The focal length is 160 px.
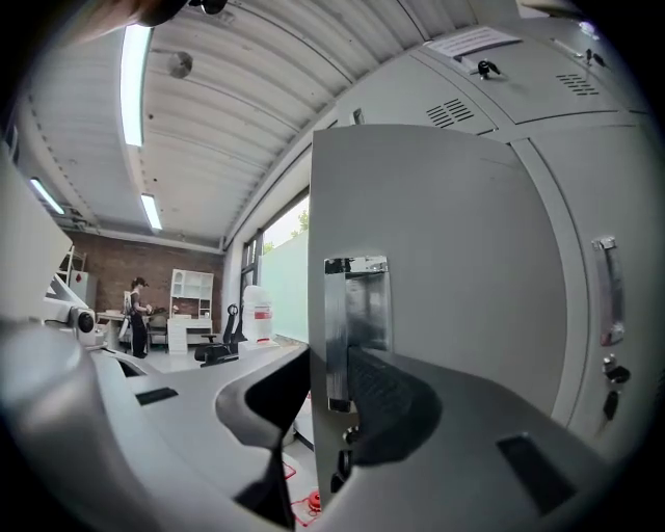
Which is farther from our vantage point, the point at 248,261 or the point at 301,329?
the point at 248,261

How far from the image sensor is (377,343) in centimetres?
9.9

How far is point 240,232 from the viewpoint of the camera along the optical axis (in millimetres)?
2886

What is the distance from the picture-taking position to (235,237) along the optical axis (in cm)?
317.1

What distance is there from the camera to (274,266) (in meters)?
2.235

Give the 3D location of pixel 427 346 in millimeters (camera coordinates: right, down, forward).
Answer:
(67, 55, 93)

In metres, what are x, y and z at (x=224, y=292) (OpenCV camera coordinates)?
(-2.540, 0.595, 3.281)

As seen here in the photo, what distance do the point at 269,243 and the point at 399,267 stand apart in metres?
2.693

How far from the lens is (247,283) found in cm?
304.6

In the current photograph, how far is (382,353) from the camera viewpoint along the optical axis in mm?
91

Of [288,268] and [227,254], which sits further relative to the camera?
[227,254]

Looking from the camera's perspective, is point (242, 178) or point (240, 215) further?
point (240, 215)

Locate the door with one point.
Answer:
(446, 260)

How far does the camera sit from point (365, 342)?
0.328 ft

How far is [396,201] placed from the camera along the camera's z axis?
0.361 feet

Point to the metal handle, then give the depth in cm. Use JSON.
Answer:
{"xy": [357, 311], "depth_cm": 10.3}

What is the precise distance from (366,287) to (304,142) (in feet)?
5.859

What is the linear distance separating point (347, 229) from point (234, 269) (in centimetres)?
375.9

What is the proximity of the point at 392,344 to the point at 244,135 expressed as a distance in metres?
2.175
